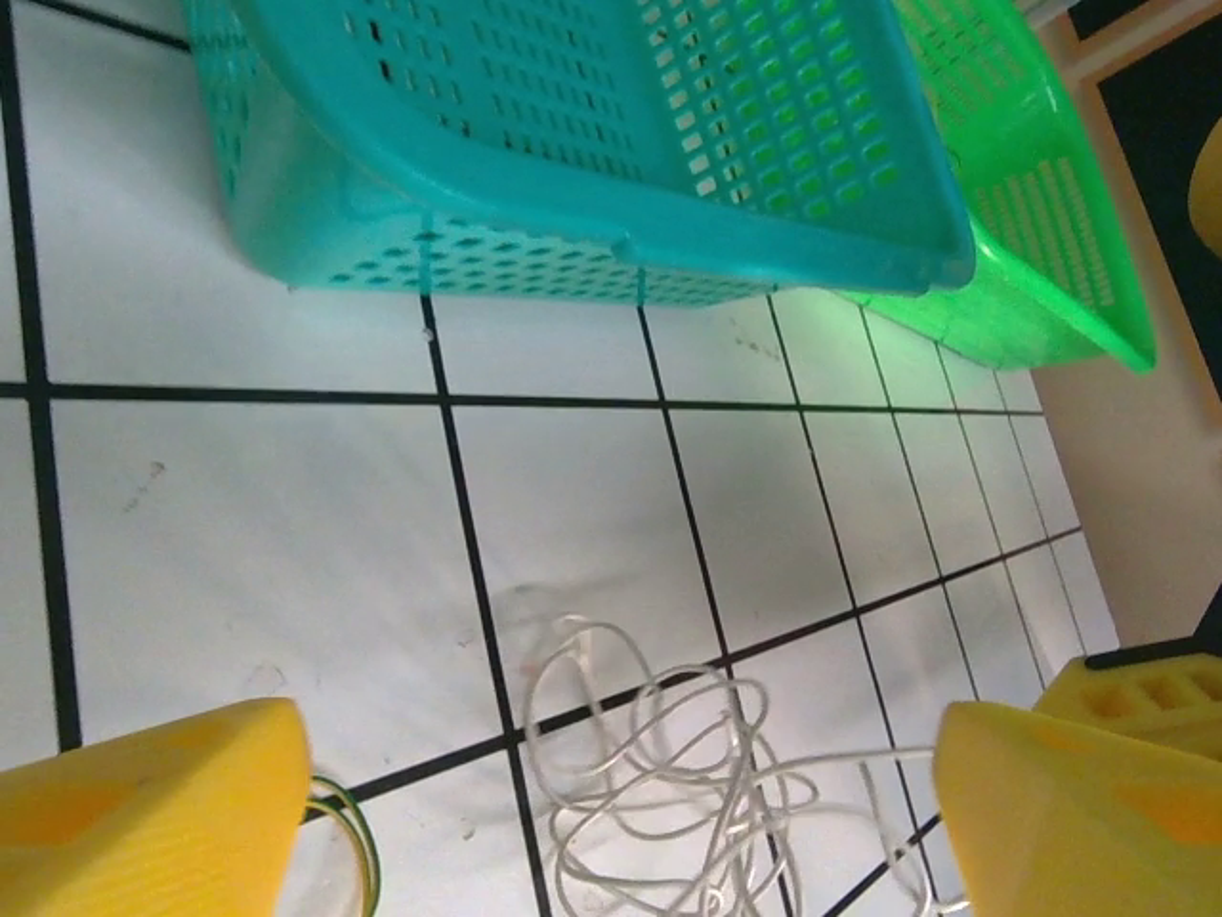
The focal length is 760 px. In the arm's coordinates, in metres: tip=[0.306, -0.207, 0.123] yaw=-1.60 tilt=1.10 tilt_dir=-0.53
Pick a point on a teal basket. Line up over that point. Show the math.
Teal basket: at (625, 151)
Going straight down, the gripper lands at: (277, 769)
Gap right in the image ≈ 0.096 m
Gap up in the image ≈ 0.248 m
Image right, in the arm's axes = (cos(yaw), sin(yaw)) = (cos(-1.60), sin(-1.60)) = (-0.029, -1.000)
Image up, in the arm's axes = (-sin(yaw), cos(yaw)) = (1.000, -0.029)
Move = gap right × image right + gap up × image up = 0.096 × (-0.029, -1.000) + 0.248 × (1.000, -0.029) = (0.245, -0.103) m
New position = tip + move = (0.306, -0.207) + (0.245, -0.103) = (0.551, -0.310) m
Distance to move = √(0.245² + (-0.103)²) = 0.266 m
Already lined up (within 0.02 m)? 0.266 ≥ 0.02, so no
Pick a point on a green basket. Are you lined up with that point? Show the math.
Green basket: at (1054, 295)
Going straight down, the gripper lands at: (277, 769)
Gap right in the image ≈ 0.298 m
Gap up in the image ≈ 0.224 m
Image right, in the arm's axes = (cos(yaw), sin(yaw)) = (cos(-1.60), sin(-1.60)) = (-0.029, -1.000)
Image up, in the arm's axes = (-sin(yaw), cos(yaw)) = (1.000, -0.029)
Move = gap right × image right + gap up × image up = 0.298 × (-0.029, -1.000) + 0.224 × (1.000, -0.029) = (0.215, -0.304) m
New position = tip + move = (0.306, -0.207) + (0.215, -0.304) = (0.521, -0.511) m
Distance to move = √(0.215² + (-0.304)²) = 0.372 m
Lined up (within 0.02 m)? 0.372 ≥ 0.02, so no
